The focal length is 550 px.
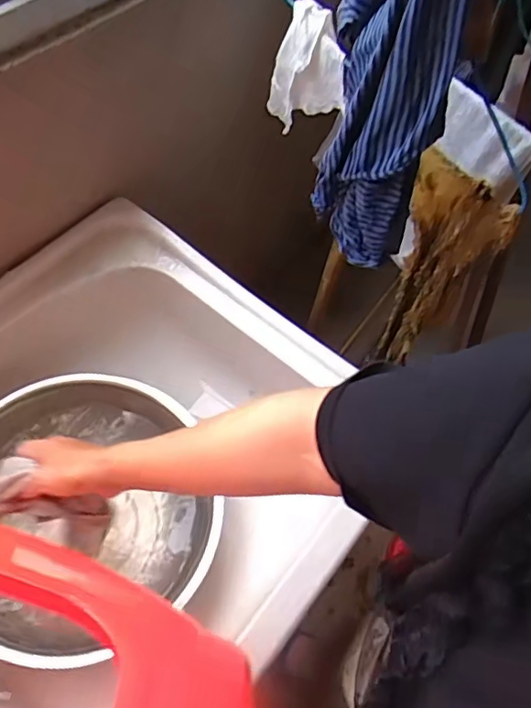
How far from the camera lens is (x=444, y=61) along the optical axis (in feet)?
1.545

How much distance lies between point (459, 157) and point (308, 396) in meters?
0.531

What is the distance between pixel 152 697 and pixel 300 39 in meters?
0.729

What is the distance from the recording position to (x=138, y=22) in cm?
76.8

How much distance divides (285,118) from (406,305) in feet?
1.128

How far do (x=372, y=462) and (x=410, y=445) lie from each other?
28 mm

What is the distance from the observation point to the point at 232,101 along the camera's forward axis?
0.932 meters

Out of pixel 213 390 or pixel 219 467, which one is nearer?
pixel 219 467

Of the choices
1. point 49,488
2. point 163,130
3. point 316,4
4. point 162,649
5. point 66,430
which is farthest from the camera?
point 163,130

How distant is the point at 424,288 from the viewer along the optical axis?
2.766ft

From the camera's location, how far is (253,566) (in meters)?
0.637

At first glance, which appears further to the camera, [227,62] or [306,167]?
[306,167]

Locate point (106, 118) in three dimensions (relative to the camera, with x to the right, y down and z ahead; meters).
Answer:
(-0.304, -0.449, 1.002)

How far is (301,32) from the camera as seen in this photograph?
702 mm

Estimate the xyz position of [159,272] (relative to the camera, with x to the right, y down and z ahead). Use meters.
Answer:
(-0.164, -0.126, 0.830)

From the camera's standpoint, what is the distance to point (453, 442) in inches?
14.73

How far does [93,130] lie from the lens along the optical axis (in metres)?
1.031

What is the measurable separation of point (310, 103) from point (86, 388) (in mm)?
526

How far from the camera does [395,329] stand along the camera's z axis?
92.4cm

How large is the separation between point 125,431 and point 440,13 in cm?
64.9

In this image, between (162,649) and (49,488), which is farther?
(49,488)

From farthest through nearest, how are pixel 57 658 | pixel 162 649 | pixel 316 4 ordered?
pixel 316 4 > pixel 57 658 > pixel 162 649

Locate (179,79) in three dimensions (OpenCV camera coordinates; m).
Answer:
(-0.145, -0.461, 0.888)
